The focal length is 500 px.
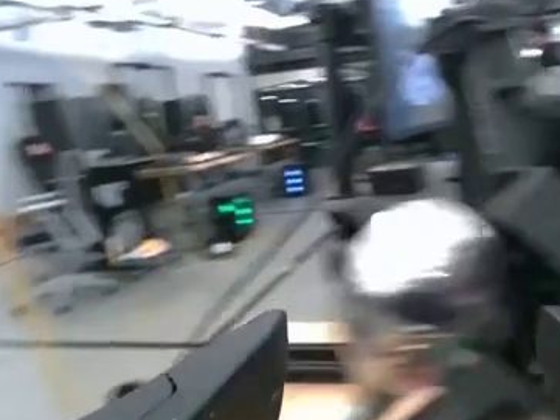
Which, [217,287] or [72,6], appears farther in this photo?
[72,6]

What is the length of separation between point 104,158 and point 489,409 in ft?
15.164

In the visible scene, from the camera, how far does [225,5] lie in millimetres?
5886

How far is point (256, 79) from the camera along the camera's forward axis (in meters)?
6.154

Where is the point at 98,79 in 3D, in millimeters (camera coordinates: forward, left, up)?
(5881, 1920, 1400)

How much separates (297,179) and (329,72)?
529.7cm

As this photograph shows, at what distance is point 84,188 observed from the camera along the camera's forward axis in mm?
4325

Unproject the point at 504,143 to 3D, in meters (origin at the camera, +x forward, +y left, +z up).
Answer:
(0.335, -0.157, 0.047)

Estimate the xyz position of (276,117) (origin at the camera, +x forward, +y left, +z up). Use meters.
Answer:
(6.229, 0.010, 1.119)

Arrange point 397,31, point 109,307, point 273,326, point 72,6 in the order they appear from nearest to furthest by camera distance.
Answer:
point 273,326 → point 397,31 → point 109,307 → point 72,6

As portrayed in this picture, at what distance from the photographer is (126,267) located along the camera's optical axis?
461.1cm

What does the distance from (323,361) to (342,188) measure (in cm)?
51.8

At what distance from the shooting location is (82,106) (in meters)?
4.630

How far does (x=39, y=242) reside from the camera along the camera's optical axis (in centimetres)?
416.6

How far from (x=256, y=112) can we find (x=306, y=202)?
123.8 centimetres

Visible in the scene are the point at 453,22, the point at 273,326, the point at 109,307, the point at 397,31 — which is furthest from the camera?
the point at 109,307

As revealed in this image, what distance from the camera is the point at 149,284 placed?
4.406 metres

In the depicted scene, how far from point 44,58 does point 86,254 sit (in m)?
2.541

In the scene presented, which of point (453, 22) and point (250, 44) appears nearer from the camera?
point (453, 22)

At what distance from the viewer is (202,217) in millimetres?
5127

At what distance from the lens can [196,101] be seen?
600.2cm

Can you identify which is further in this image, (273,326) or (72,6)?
(72,6)

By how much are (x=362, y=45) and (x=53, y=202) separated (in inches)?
142.01
